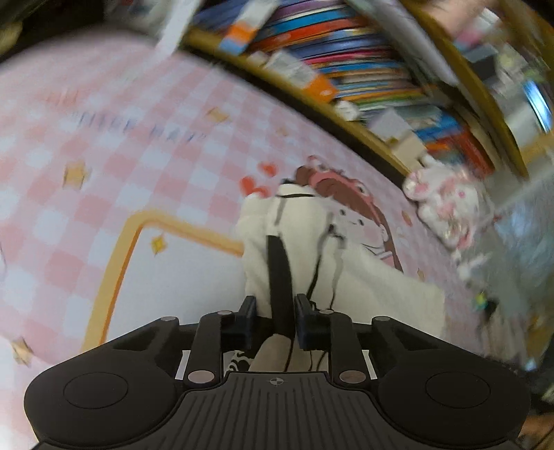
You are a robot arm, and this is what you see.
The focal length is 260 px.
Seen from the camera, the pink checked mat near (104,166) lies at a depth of 17.9cm.
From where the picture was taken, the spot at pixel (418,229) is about 49.8cm away.
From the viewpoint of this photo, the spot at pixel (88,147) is 17.6cm away.
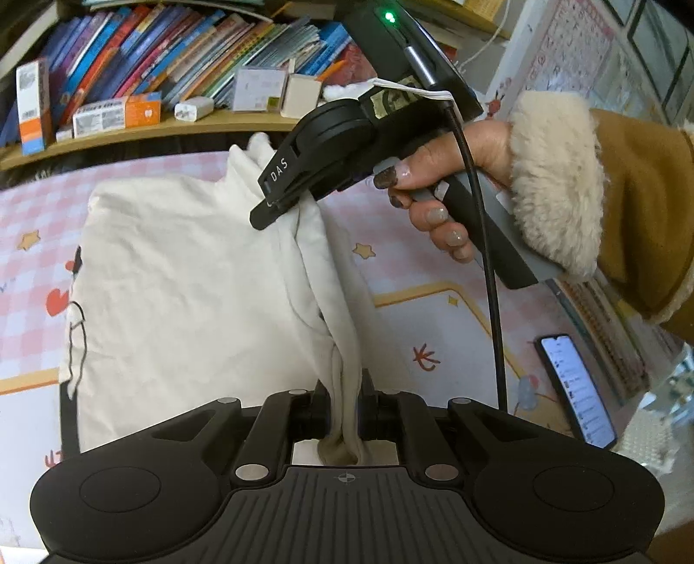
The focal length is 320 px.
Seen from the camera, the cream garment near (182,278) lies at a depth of 23.8cm.
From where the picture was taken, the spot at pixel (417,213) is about 19.2cm away.
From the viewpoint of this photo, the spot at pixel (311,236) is 21.7cm away.
